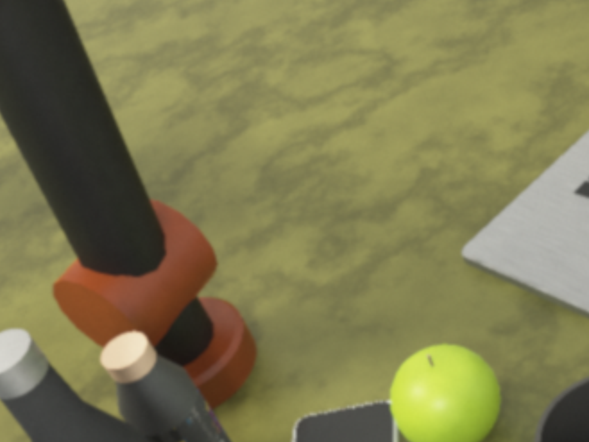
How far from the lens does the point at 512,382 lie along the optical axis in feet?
2.187

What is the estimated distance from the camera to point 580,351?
0.666 metres

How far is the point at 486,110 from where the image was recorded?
925 millimetres

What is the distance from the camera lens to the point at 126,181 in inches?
25.62

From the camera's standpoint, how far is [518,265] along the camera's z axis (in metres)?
0.735
